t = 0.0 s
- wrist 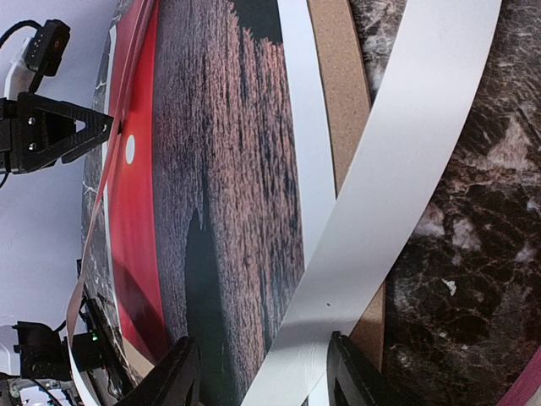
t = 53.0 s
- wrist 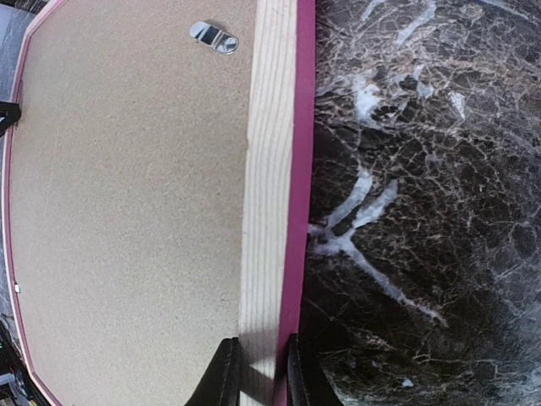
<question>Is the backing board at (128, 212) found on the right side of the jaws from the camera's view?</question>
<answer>no</answer>
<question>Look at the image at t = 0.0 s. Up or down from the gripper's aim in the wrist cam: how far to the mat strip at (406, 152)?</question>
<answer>up by 66 mm</answer>
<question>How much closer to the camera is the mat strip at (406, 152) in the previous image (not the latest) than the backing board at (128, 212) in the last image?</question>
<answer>54 mm</answer>
